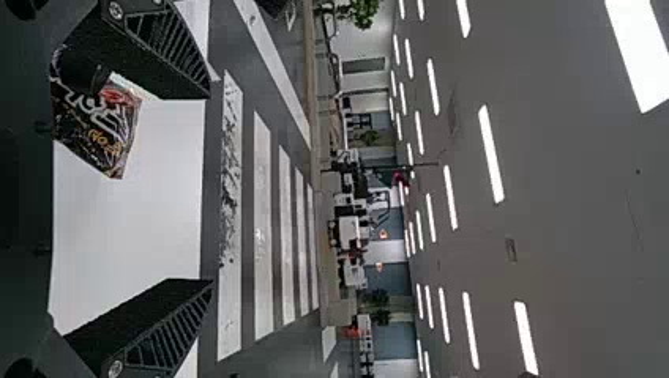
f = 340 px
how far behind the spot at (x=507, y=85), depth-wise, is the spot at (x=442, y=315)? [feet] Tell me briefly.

The spot at (x=442, y=315) is 15.0 feet farther back.

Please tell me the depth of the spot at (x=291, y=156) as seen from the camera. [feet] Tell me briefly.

It's about 16.9 feet away.

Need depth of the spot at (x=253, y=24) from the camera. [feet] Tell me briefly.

12.4 feet from the camera.

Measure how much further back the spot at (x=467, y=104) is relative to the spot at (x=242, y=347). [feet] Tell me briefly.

The spot at (x=467, y=104) is farther by 7.9 feet.

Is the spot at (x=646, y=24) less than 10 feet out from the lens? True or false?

True

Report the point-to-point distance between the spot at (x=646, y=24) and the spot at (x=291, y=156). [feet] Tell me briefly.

Roughly 13.5 feet.

